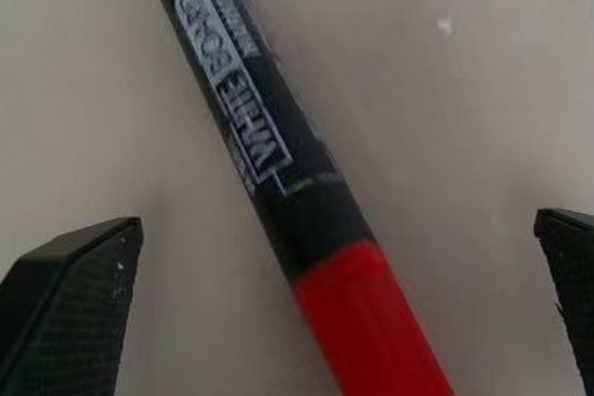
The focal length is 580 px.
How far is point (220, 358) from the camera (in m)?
0.114
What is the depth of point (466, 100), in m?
0.136
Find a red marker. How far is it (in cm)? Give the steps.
Pixel: (291, 177)
Edges: (253, 207), (337, 167)
Apparent size = √((337 − 253)² + (207 − 167)²) = 93 px
True size ≈ 1.9 cm
Depth = focal length × true size / apparent size = 580 × 1.9 / 93 = 11.8 cm
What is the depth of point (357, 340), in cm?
10.0
